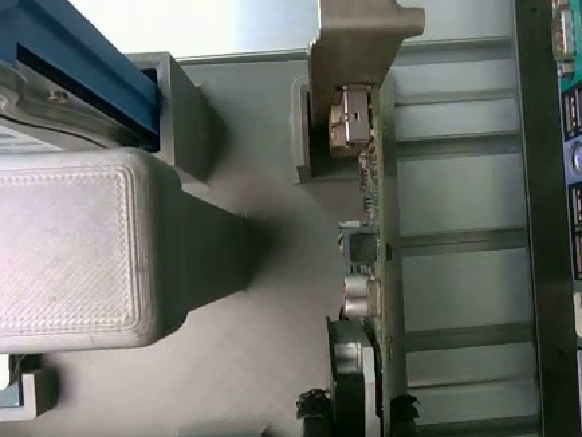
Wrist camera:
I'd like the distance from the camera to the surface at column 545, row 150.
about 0.196m
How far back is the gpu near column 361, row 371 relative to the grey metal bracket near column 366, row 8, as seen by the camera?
about 0.022m
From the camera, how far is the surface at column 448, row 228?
about 0.214m
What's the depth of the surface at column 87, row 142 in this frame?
about 0.166m
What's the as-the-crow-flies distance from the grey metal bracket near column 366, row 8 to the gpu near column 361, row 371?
about 0.087m
